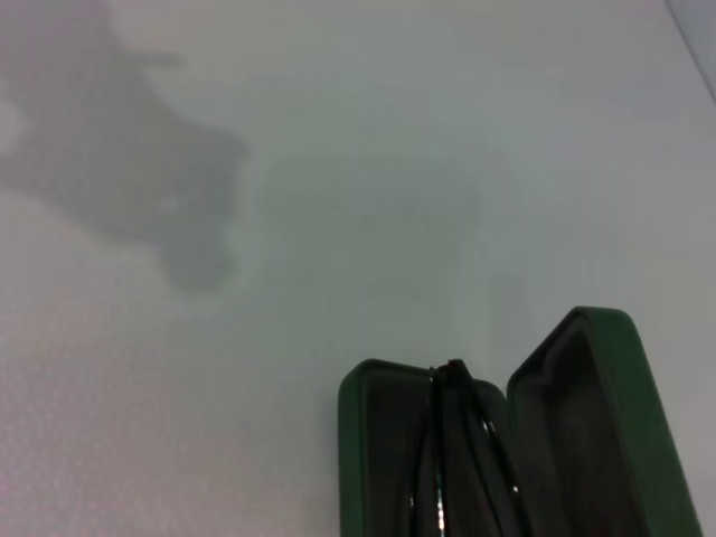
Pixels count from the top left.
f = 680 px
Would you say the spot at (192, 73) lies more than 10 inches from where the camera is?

Yes

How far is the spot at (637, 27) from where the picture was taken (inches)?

About 24.2 inches

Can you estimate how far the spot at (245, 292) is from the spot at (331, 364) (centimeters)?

About 5.8 centimeters

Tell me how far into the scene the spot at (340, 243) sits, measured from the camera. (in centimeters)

About 38.7 centimeters

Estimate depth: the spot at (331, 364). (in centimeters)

About 35.1 centimeters

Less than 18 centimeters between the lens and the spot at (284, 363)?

No

